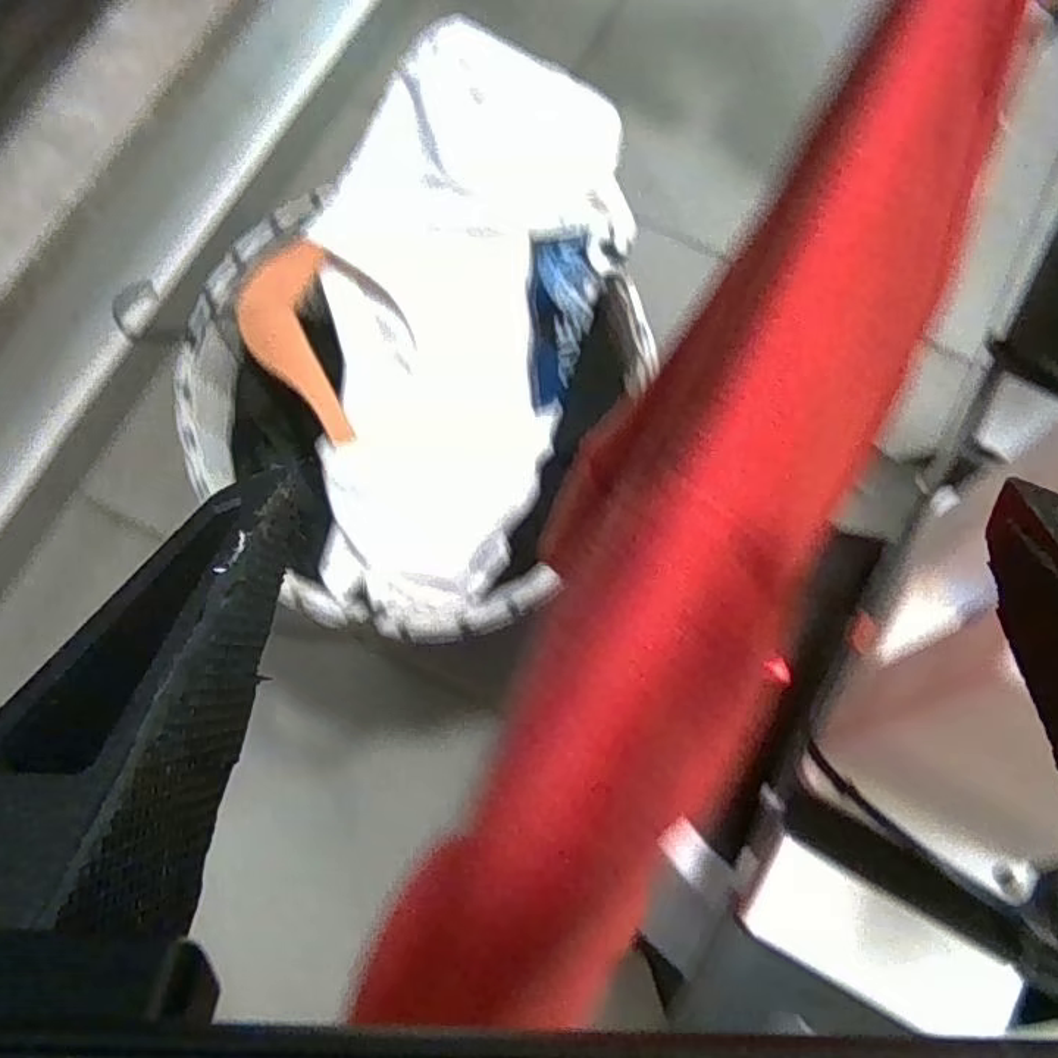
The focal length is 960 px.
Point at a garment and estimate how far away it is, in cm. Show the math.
Location: (476, 178)
Endpoints: (336, 596), (532, 59)
Apparent size = √((532 − 336)² + (596 − 59)²) = 572 px
Physical size ≈ 43.2 cm
Depth = focal length × physical size ÷ apparent size = 960 × 43.2 ÷ 572 = 72.5 cm
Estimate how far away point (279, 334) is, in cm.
74.2
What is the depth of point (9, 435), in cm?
91.6
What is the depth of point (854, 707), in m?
0.502
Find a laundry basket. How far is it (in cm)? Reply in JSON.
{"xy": [235, 409], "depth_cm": 77.8}
